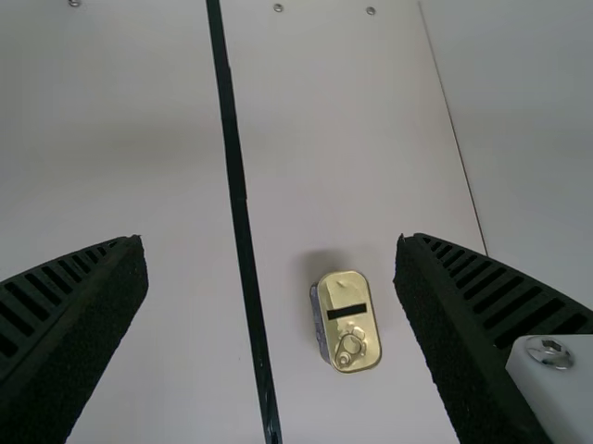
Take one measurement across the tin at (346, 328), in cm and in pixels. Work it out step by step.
Actual size ≈ 10.0 cm
Edges: (335, 272), (355, 372)
Apparent size = sqrt((355 - 335)^2 + (372 - 272)^2) = 102 px
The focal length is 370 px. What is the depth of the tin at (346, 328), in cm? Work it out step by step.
Depth = focal length * actual size / apparent size = 370 * 10.0 / 102 = 36.3 cm
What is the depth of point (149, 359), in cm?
36.6
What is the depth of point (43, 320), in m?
0.08
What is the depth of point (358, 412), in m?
0.40
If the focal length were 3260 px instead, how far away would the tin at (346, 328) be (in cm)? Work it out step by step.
Depth = focal length * actual size / apparent size = 3260 * 10.0 / 102 = 319.6 cm
